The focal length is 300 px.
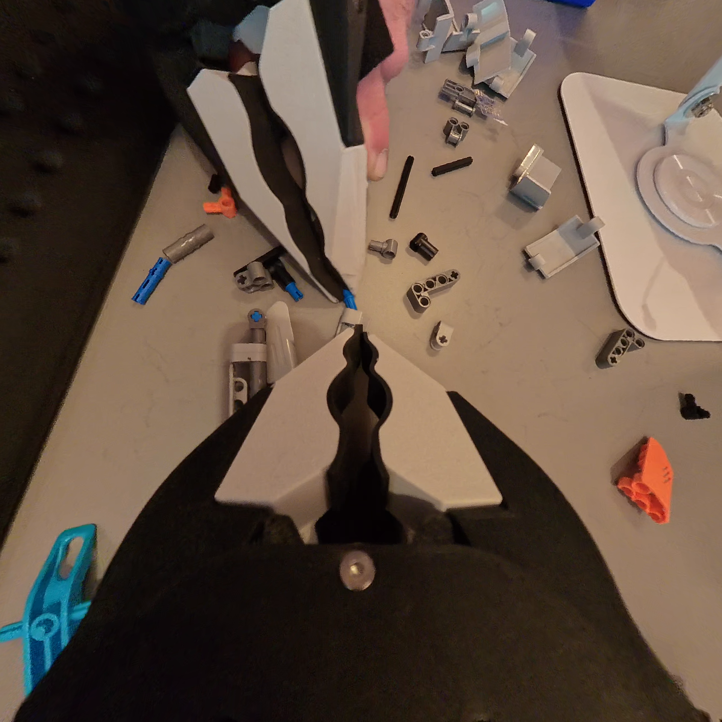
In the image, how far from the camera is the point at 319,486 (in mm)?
68

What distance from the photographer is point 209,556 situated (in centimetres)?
5.4

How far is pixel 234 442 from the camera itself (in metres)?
0.076

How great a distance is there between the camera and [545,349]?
0.178 metres

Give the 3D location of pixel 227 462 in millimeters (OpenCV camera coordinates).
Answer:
(-31, 24, 71)

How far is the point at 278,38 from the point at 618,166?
0.256 meters

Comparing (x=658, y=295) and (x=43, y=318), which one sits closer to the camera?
(x=43, y=318)

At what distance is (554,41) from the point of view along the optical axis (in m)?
0.254

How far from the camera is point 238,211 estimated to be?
162mm

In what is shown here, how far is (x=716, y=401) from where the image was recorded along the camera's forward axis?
7.54 inches

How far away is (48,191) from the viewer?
0.125 m

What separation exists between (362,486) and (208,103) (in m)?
0.172

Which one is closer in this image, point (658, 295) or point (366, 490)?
point (366, 490)

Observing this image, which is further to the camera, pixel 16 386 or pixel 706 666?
pixel 706 666

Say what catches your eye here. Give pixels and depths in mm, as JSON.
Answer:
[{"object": "grey angled beam", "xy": [430, 289], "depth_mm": 164}, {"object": "small grey connector", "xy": [350, 316], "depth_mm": 155}, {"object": "grey tabletop", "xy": [508, 410], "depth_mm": 164}]

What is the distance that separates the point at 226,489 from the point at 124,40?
0.221m

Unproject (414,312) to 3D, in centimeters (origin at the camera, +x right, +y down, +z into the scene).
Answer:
(3.0, -2.7, 16.8)

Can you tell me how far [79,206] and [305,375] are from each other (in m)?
0.126
